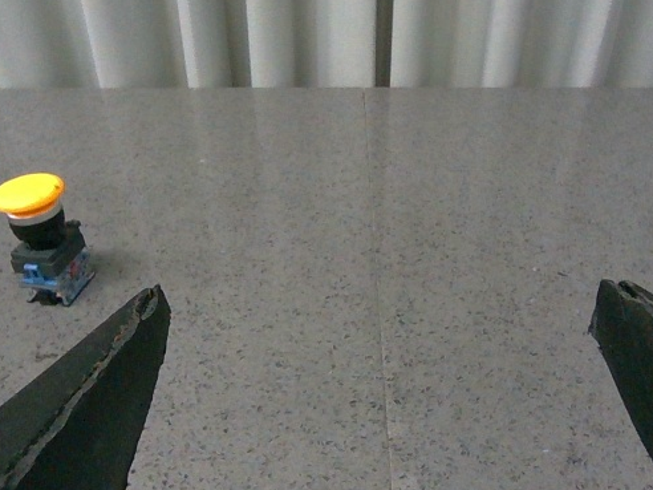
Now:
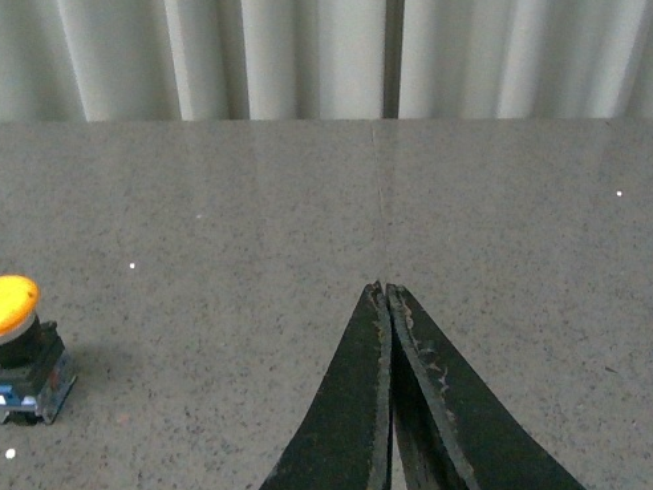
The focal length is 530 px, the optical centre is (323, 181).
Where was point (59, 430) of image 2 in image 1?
[77, 312]
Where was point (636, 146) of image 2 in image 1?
[609, 110]
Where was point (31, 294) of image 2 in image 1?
[57, 186]
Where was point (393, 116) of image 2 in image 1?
[385, 84]
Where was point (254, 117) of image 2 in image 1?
[255, 85]
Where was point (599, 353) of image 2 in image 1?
[553, 263]
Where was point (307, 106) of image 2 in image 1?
[304, 76]
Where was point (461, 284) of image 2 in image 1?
[435, 212]
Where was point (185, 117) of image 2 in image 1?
[191, 84]
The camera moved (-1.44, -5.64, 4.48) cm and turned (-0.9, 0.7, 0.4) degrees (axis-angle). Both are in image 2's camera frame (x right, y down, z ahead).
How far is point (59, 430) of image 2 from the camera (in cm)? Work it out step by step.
Match in image 1: (77, 312)
Lens distortion: small
Without the rotation = (77, 312) rotated by (0.9, -0.7, -0.4) degrees = (71, 306)
Shift in y = 306 - 430 = -124 px
Pixels from centre = 306 - 181 = 125 px
Depth = (focal length * move down - pixels from centre * move ahead) / shift = (530 * (-5.64) - 125 * 4.48) / (-124) = (-2989.2 - 560) / (-124) = -3549.2 / (-124) = 28.6 cm
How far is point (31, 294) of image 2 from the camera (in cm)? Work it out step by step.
Match in image 1: (57, 186)
Lens distortion: small
Without the rotation = (57, 186) rotated by (0.9, -0.7, -0.4) degrees = (49, 180)
Shift in y = 180 - 294 = -114 px
Pixels from centre = 180 - 181 = -1 px
Depth = (focal length * move down - pixels from centre * move ahead) / shift = (530 * (-5.64) - (-1) * 4.48) / (-114) = (-2989.2 - (-4.48)) / (-114) = -2984.72 / (-114) = 26.2 cm
